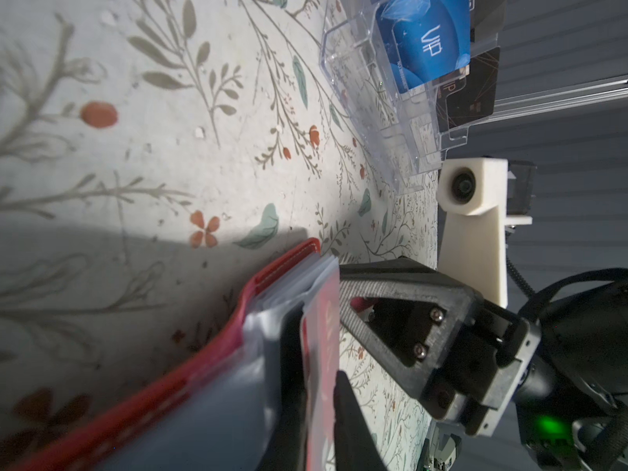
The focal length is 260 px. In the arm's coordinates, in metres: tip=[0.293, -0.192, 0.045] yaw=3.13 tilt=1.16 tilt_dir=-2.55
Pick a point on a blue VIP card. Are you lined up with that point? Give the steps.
Blue VIP card: at (423, 26)
Where the gripper would land, going straight down: (254, 368)
Gap right in the image ≈ 0.091 m
Gap up in the image ≈ 0.186 m
Image right, in the arm's axes = (cos(yaw), sin(yaw)) = (cos(3.13), sin(3.13)) = (-1.000, 0.012)
Image up, in the arm's axes = (-sin(yaw), cos(yaw)) = (-0.012, -1.000)
Move = gap right × image right + gap up × image up = 0.091 × (-1.000, 0.012) + 0.186 × (-0.012, -1.000) = (-0.093, -0.185) m
Goal = tip + move = (0.293, -0.192) + (-0.093, -0.185) = (0.200, -0.377) m
Length of the move = √((-0.093)² + (-0.185)²) = 0.207 m
Lined up (within 0.02 m)? 0.207 ≥ 0.02, so no
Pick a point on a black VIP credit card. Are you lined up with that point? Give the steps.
Black VIP credit card: at (462, 106)
Where the gripper would land, going straight down: (254, 368)
Gap right in the image ≈ 0.205 m
Gap up in the image ≈ 0.183 m
Image right, in the arm's axes = (cos(yaw), sin(yaw)) = (cos(3.13), sin(3.13)) = (-1.000, 0.012)
Image up, in the arm's axes = (-sin(yaw), cos(yaw)) = (-0.012, -1.000)
Move = gap right × image right + gap up × image up = 0.205 × (-1.000, 0.012) + 0.183 × (-0.012, -1.000) = (-0.207, -0.181) m
Goal = tip + move = (0.293, -0.192) + (-0.207, -0.181) = (0.086, -0.373) m
Length of the move = √((-0.207)² + (-0.181)²) = 0.275 m
Lined up (within 0.02 m)? 0.275 ≥ 0.02, so no
